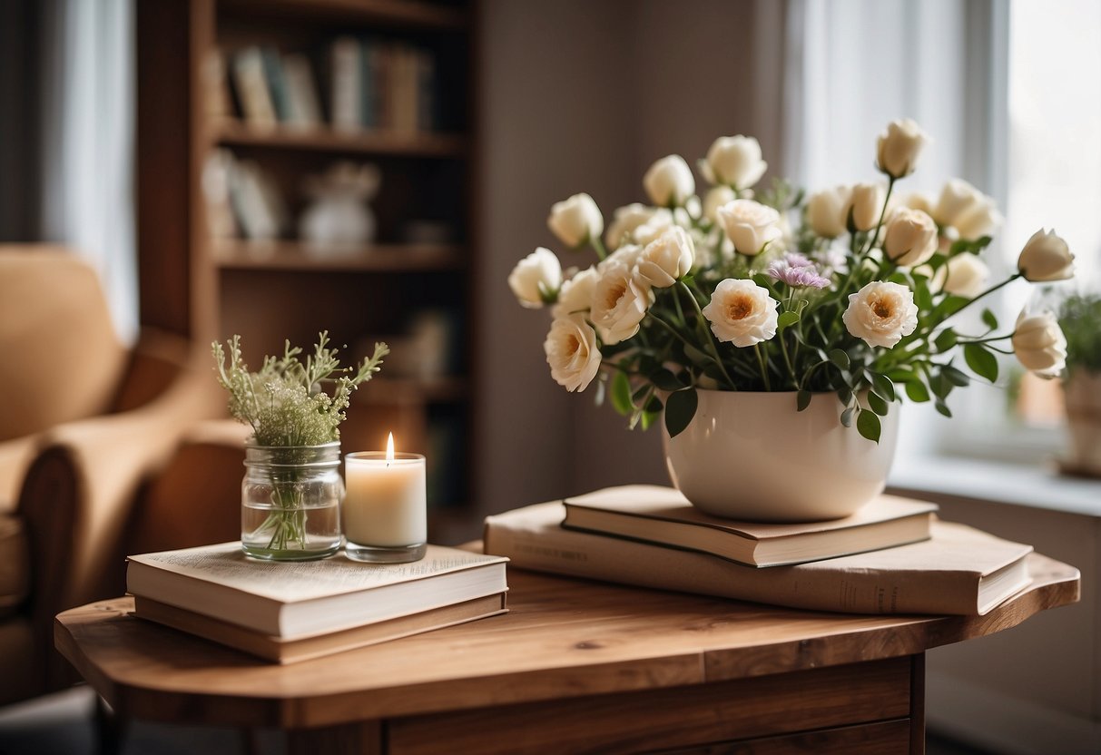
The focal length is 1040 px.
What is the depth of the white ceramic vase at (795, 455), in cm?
99.8
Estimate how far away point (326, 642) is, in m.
0.824
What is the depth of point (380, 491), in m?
0.905
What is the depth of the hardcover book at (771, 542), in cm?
102.4
